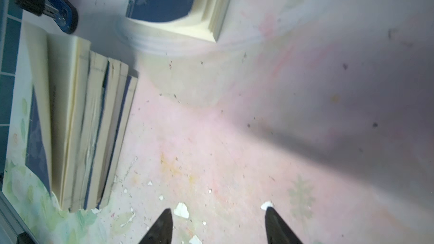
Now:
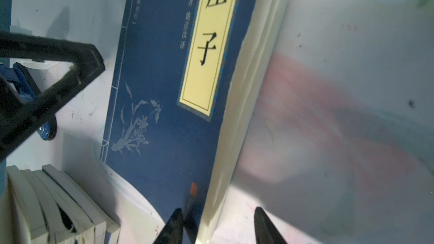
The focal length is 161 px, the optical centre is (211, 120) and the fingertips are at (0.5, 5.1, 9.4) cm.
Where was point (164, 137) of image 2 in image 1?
out of view
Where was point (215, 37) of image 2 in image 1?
out of view
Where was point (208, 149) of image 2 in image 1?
out of view
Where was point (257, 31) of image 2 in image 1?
out of view
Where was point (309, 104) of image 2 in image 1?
out of view
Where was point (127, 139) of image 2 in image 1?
out of view
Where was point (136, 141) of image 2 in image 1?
out of view
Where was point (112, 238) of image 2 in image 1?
[132, 84]
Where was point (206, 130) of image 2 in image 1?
out of view
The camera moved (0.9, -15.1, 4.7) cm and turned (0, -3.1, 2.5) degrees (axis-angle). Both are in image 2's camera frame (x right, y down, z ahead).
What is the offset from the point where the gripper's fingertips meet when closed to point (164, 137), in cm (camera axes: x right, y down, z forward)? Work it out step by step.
In image 1: out of view, so can't triangulate
Depth ≈ 11.8 cm
Right of the camera = (x − centre x) × depth / focal length = (164 − 211) × 11.8 / 161 = -3.4 cm
Down from the camera = (y − centre y) × depth / focal length = (137 − 120) × 11.8 / 161 = 1.2 cm
Offset = (right, down, depth) − fingertips = (-3.4, 1.2, 11.8) − (0.5, 5.1, 9.4) = (-3.9, -3.9, 2.4) cm
Between the fingers? no
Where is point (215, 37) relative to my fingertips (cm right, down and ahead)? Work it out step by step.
In image 1: out of view, so can't triangulate
Depth ≈ 9.5 cm
Right of the camera ≈ 0.2 cm
Down from the camera ≈ -4.6 cm
Offset = (right, down, depth) − fingertips = (0.2, -4.6, 9.5) − (0.5, 5.1, 9.4) = (-0.3, -9.7, 0.1) cm
Between the fingers? no
